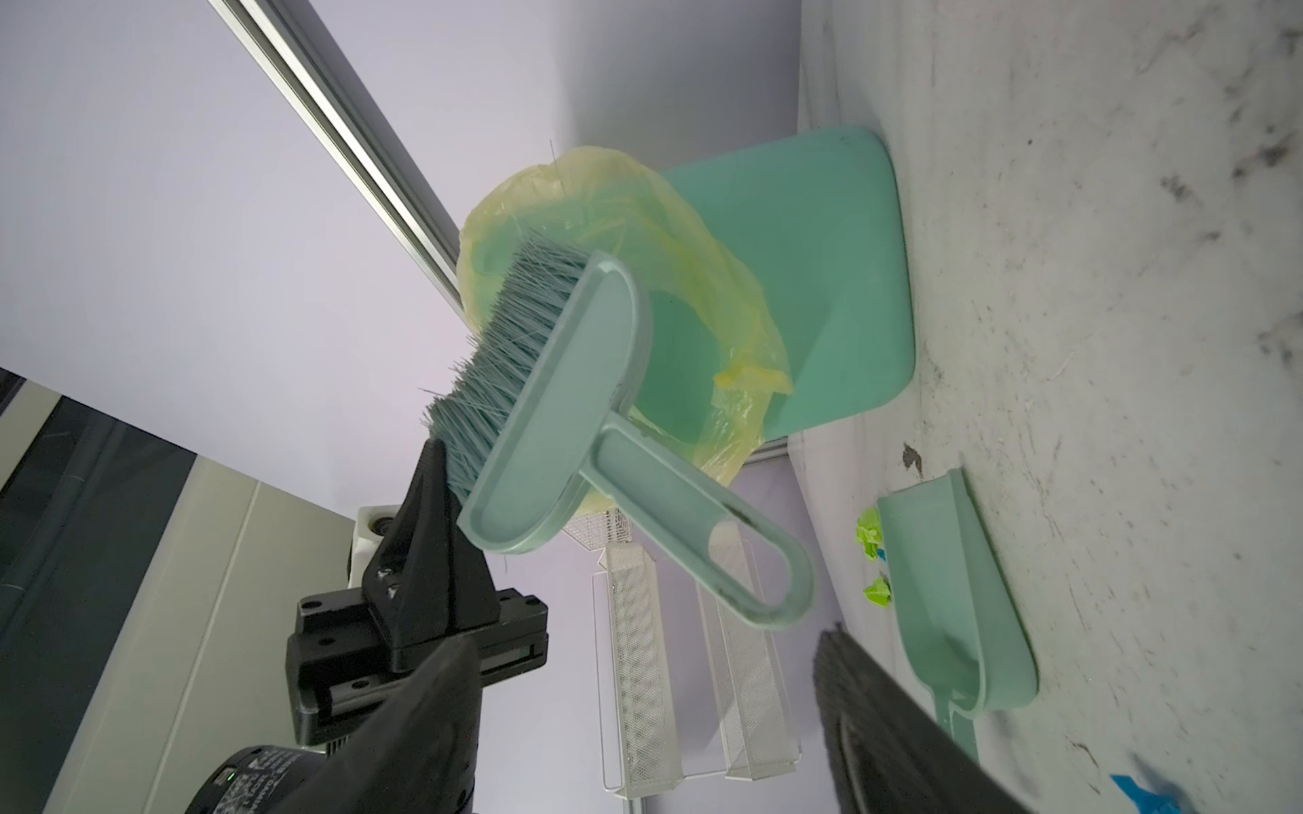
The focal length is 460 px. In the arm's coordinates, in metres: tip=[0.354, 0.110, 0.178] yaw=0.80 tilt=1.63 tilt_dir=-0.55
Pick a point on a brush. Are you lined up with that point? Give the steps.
Brush: pixel (563, 408)
Where the gripper would land if it went straight down: right of the image
Offset right in the image: about 0.009 m, after correcting for the viewing angle (in raw pixels, the point is left of the landing spot)
Offset up in the image: about -0.092 m
Image right, in the arm's axes = (cos(yaw), sin(yaw)) = (cos(0.80), sin(0.80)) = (0.697, 0.717)
Image up, in the arm's axes = (-sin(yaw), cos(yaw)) = (-0.717, 0.697)
Move = offset right * image right + offset up * image up = 0.009 * (0.697, 0.717) + (-0.092) * (-0.717, 0.697) = (0.072, -0.058) m
Target = tip + move = (0.354, 0.110) + (0.072, -0.058) = (0.426, 0.052) m
Length of the move = sqrt(0.072^2 + (-0.058)^2) = 0.092 m
Lined up (within 0.02 m)? 0.092 >= 0.02, so no
